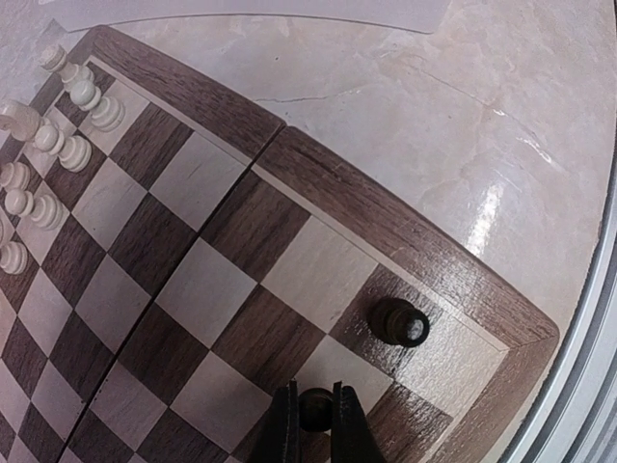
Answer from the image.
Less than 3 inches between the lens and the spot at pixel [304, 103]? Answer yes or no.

No.

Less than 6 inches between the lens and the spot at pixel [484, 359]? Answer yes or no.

Yes.

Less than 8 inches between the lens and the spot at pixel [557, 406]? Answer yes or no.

Yes.

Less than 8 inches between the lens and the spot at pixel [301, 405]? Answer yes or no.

Yes.

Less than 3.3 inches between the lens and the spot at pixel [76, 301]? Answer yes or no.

No.

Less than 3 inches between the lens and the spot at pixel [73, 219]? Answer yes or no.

No.

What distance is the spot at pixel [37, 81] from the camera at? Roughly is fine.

I'd estimate 7 inches.

